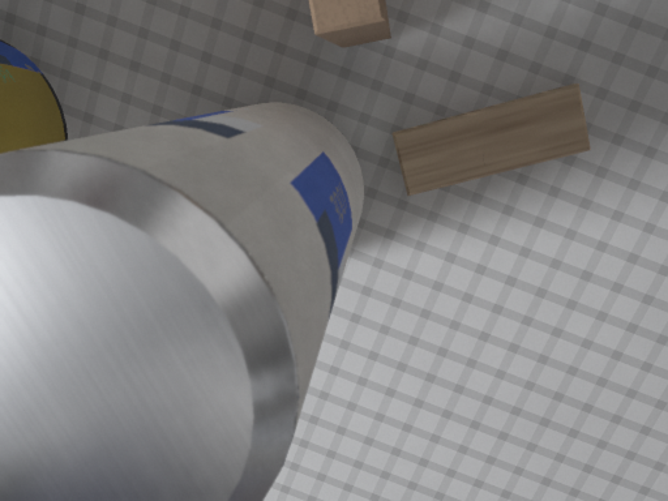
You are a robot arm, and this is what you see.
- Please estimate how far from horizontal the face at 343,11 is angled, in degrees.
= 0
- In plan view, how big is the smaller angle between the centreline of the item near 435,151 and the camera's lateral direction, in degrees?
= 15
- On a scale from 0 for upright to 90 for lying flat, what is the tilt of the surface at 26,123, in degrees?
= 7
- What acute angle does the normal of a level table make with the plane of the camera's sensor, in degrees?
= 73
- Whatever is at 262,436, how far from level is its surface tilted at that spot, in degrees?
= 45
